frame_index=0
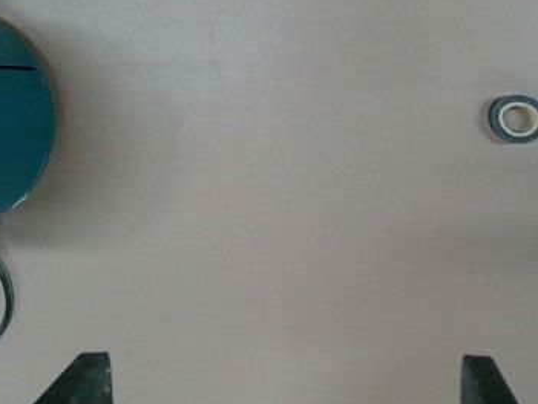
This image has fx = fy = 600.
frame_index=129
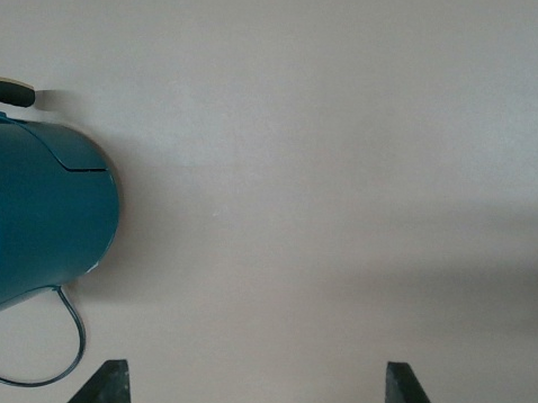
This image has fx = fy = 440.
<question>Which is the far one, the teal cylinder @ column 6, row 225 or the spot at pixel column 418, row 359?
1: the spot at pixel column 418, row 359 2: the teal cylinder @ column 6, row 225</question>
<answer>1</answer>
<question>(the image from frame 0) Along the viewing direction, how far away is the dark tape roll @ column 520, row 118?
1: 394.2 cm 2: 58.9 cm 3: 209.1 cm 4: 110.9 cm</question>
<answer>2</answer>
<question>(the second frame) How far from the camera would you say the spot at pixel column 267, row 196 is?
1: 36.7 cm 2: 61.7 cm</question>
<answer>2</answer>
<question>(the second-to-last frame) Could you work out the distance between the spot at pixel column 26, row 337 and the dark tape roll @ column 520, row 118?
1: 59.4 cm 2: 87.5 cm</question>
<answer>1</answer>
